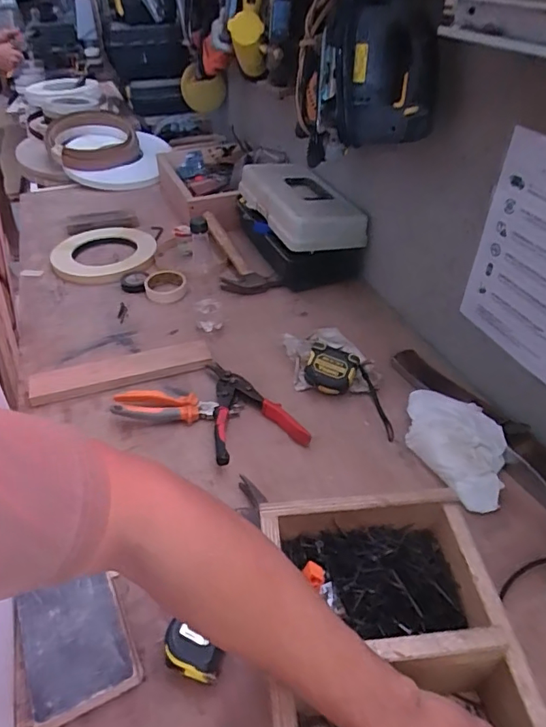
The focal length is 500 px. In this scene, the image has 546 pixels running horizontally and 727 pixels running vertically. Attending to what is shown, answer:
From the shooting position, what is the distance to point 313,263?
1042 mm

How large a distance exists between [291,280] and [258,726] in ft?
2.619

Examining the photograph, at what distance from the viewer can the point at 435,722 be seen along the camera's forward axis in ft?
1.102

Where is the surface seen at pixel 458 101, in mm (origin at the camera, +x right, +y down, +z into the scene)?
(241, -341, 647)

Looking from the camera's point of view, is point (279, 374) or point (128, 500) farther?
point (279, 374)

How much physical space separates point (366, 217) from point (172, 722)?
2.944ft

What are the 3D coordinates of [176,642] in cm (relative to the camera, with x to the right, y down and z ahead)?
(-9.7, 27.9, 49.1)

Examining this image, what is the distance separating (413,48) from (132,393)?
2.099 ft

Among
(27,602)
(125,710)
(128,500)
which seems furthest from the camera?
(27,602)

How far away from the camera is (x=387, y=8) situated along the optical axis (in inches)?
26.75

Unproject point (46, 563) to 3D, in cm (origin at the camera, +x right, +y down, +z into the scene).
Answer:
(-11.1, 9.8, 24.2)

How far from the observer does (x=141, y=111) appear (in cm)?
195.9

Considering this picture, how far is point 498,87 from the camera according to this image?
1.977 ft

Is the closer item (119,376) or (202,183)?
(119,376)

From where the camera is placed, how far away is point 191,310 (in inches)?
39.98

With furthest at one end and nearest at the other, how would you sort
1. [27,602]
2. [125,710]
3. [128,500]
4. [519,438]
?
[519,438]
[27,602]
[125,710]
[128,500]

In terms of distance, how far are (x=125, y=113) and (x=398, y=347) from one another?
5.508 ft

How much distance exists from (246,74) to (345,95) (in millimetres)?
562

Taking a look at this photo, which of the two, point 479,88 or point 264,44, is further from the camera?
point 264,44

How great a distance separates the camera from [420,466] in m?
0.701

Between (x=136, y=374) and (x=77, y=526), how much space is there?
62.2 centimetres

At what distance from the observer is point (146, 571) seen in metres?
0.295

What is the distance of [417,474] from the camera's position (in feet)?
2.284
